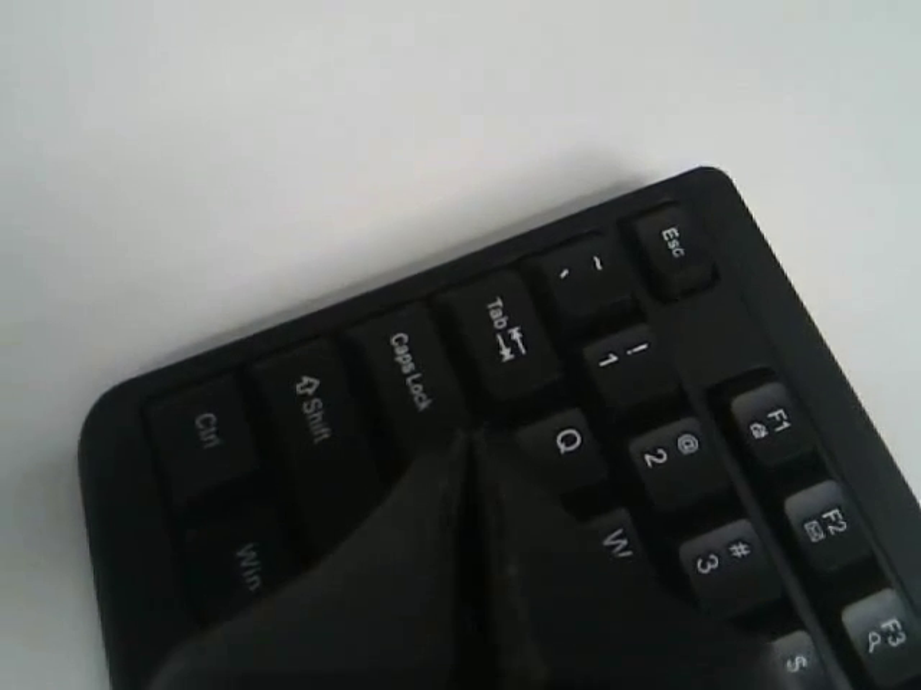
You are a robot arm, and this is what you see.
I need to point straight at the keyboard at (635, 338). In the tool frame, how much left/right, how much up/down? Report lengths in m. 0.031 metres right, 0.024 metres up
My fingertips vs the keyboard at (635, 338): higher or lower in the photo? lower
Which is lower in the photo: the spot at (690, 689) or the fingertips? the spot at (690, 689)
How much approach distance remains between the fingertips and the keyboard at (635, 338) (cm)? 2.1 centimetres
